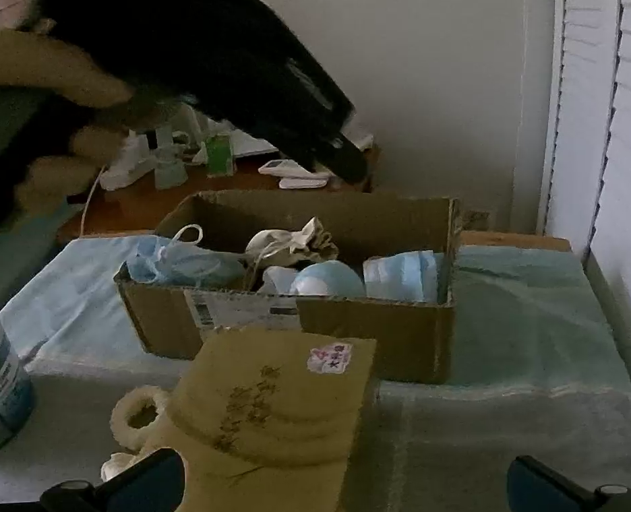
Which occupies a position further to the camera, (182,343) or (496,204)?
(496,204)

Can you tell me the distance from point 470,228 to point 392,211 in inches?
27.38

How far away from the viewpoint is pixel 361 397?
0.739 ft

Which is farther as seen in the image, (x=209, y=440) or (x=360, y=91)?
(x=360, y=91)

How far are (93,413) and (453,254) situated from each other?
27.0 cm

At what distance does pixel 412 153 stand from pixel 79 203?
0.673 meters

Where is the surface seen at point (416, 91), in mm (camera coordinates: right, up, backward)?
(188, 325, -933)

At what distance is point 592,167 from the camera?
0.462 m

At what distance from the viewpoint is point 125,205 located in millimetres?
827

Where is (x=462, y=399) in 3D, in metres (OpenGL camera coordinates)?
(0.089, -0.085, -0.287)

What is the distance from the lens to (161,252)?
33.3cm

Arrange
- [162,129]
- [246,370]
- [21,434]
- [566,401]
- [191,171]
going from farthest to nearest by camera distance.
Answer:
[191,171] → [162,129] → [21,434] → [566,401] → [246,370]

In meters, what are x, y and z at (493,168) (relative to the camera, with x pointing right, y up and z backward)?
(0.353, 0.186, -0.966)

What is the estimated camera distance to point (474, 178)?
0.987 metres

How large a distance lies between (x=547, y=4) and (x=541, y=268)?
24.77 inches

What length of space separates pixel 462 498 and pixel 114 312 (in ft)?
1.087

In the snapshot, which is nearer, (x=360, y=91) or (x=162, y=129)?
(x=162, y=129)

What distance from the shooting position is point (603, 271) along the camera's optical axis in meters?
0.423

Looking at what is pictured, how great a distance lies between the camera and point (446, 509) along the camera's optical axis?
0.222 metres

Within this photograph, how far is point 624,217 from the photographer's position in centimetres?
37.5

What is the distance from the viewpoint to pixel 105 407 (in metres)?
0.320

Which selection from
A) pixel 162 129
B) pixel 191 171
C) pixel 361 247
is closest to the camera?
pixel 361 247

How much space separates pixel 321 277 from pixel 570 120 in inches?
23.88
